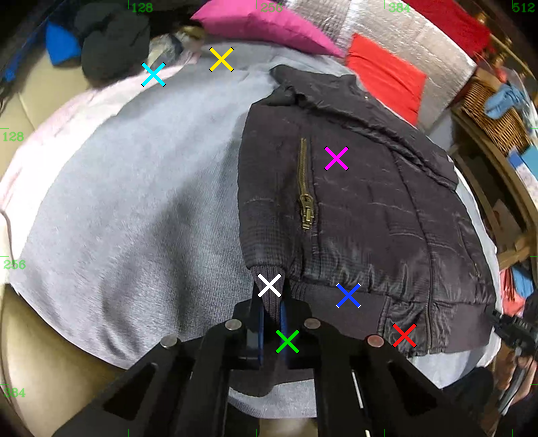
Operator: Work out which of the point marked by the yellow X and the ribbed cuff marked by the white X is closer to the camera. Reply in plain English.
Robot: Looking at the point marked by the yellow X and the ribbed cuff marked by the white X, what sits nearer the lens is the ribbed cuff marked by the white X.
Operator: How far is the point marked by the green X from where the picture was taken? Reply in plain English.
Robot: From the viewpoint of this photo, the point marked by the green X is 2.9 inches away.
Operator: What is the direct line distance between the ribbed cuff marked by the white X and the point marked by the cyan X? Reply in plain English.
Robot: Going straight from the ribbed cuff marked by the white X to the point marked by the cyan X covers 19.6 inches.
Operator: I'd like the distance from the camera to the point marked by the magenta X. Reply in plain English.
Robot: Along the camera's viewing axis, the point marked by the magenta X is 9.5 inches out.
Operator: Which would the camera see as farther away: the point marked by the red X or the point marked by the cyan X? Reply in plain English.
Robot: When the point marked by the red X and the point marked by the cyan X are compared by camera distance, the farther is the point marked by the cyan X.
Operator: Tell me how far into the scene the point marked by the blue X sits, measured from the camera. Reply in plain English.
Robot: The depth of the point marked by the blue X is 6.2 inches.
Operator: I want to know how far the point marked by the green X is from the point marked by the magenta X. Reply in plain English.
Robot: The segment joining the point marked by the green X and the point marked by the magenta X has a length of 9.0 inches.
